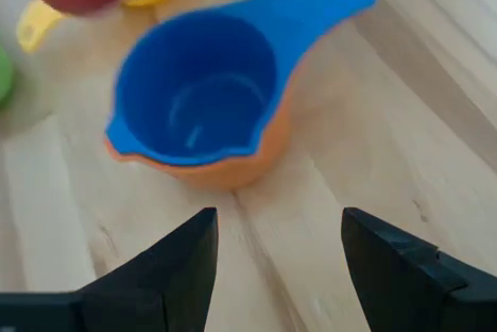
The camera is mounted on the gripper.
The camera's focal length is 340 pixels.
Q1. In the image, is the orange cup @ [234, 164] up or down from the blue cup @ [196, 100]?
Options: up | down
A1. down

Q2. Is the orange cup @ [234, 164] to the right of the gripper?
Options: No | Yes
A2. No

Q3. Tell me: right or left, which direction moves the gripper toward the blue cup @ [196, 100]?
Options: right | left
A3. left

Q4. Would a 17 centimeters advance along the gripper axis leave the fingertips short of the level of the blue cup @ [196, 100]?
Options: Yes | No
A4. No

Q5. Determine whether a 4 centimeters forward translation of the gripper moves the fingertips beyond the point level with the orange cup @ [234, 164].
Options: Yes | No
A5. No

